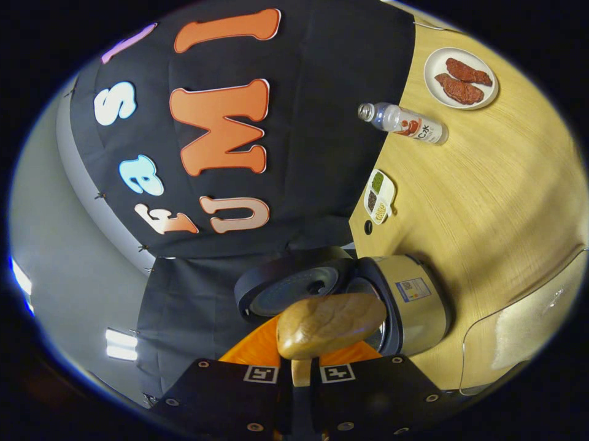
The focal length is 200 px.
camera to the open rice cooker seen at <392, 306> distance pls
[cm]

24.2 cm

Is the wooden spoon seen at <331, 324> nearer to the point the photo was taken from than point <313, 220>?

yes

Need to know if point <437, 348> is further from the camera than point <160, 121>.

no

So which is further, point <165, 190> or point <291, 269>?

point <165, 190>

